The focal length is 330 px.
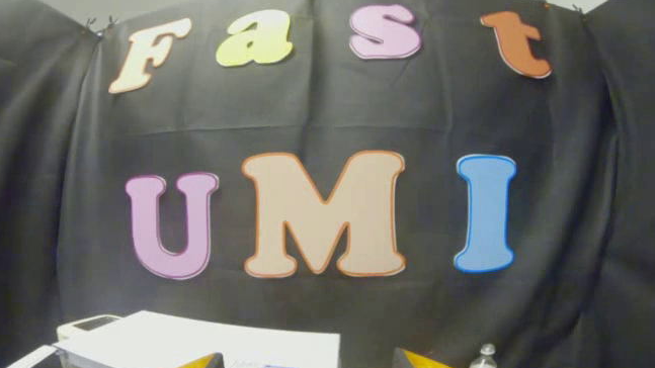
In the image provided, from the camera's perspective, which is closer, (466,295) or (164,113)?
(466,295)

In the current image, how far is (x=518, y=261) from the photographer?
2.148 feet

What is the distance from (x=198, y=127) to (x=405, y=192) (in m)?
0.534

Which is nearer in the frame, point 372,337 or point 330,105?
point 372,337

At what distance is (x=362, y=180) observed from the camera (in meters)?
0.706

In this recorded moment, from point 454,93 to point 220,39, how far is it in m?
0.654

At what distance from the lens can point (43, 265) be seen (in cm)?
68.1

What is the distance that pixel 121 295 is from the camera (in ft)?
2.288

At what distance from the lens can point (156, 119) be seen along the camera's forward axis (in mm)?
778

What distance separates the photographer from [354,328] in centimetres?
65.6

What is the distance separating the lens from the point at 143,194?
2.422 feet

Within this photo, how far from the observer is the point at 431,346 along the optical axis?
25.14 inches

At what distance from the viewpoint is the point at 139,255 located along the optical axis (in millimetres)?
718

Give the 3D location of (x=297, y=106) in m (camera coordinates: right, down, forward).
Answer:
(-0.070, -0.212, 0.754)

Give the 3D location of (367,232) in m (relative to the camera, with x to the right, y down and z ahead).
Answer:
(0.088, 0.116, 0.686)

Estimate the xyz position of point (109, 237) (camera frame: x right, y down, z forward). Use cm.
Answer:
(-59.0, 14.8, 72.2)

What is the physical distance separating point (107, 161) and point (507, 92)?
3.616ft

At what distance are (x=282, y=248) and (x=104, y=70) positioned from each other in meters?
0.889

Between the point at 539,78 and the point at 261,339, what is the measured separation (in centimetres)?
97.7

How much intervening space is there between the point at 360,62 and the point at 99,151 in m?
0.774
